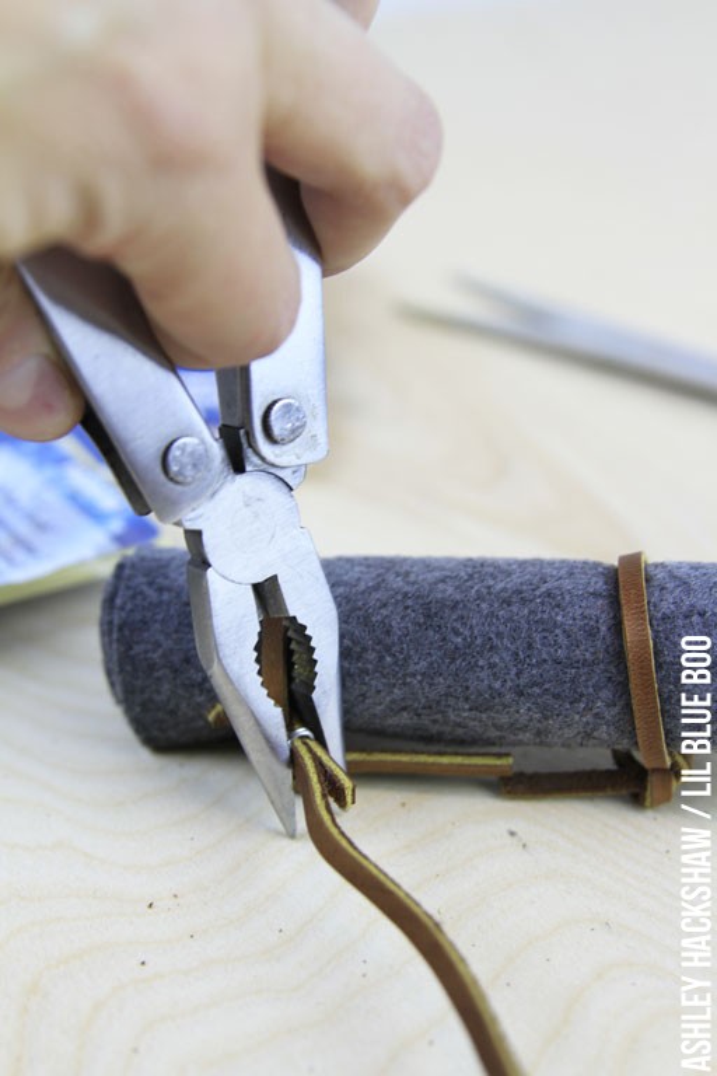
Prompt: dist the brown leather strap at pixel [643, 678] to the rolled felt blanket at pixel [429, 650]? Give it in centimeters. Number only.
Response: 4.1

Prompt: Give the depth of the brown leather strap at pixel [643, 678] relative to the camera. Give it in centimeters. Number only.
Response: 33.2

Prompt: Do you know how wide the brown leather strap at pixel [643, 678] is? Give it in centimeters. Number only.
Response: 0.5

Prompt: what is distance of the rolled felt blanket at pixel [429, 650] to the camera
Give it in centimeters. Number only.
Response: 34.3

